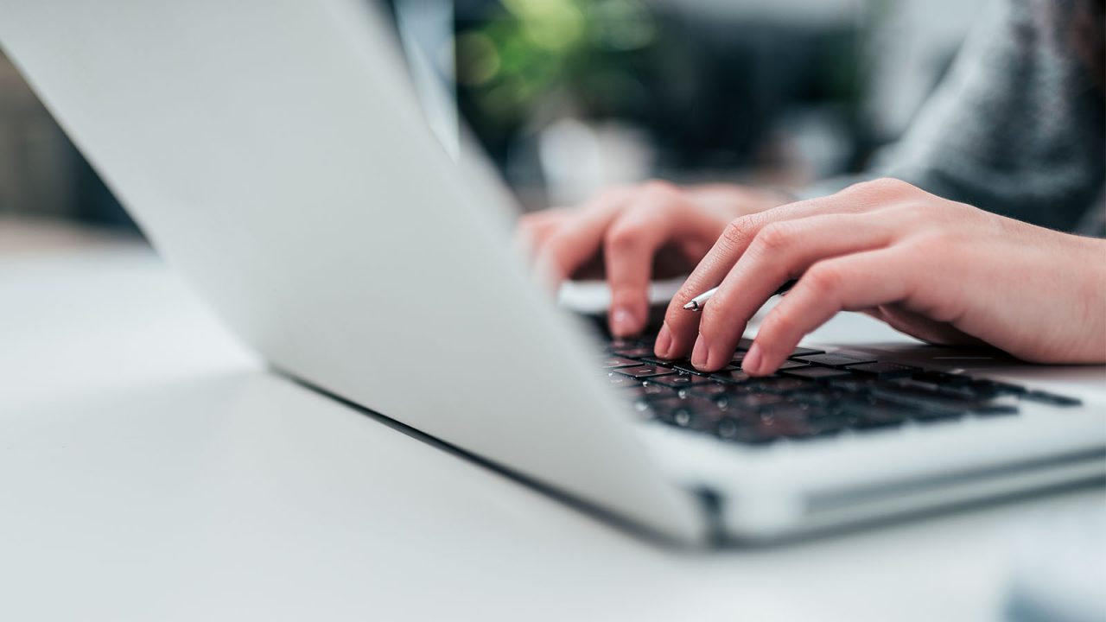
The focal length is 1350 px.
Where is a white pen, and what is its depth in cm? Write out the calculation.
Pixel: (711, 292)
Edges: (683, 306), (794, 283)
Size in pixels = sqrt((794 - 683)^2 + (306 - 283)^2) = 113 px
Physical size ≈ 4.6 cm
Distance = focal length * physical size / size in pixels = 1350 * 4.6 / 113 = 55.0 cm
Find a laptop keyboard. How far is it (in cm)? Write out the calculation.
Pixel: (803, 396)
Edges: (607, 378), (1078, 402)
Size in pixels = sqrt((1078 - 607)^2 + (402 - 378)^2) = 472 px
Physical size ≈ 16.5 cm
Distance = focal length * physical size / size in pixels = 1350 * 16.5 / 472 = 47.2 cm
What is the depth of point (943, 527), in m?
0.424
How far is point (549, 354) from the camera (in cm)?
39.4
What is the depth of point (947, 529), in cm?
42.2
